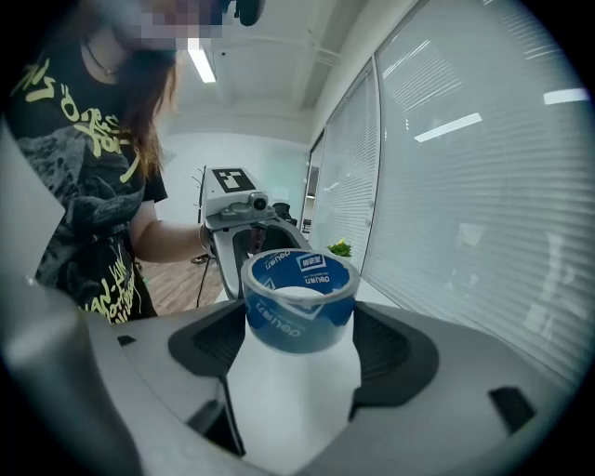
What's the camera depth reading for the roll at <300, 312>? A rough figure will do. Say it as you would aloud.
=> Eight centimetres
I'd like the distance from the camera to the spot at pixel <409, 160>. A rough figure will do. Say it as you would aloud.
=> Forty-four centimetres
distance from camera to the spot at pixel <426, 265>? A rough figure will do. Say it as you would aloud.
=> Thirty-six centimetres
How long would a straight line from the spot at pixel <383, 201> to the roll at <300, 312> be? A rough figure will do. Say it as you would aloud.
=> Sixty-nine centimetres
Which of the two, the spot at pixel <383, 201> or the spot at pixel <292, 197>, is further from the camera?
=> The spot at pixel <292, 197>
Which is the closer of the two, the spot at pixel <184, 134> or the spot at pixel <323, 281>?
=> The spot at pixel <323, 281>
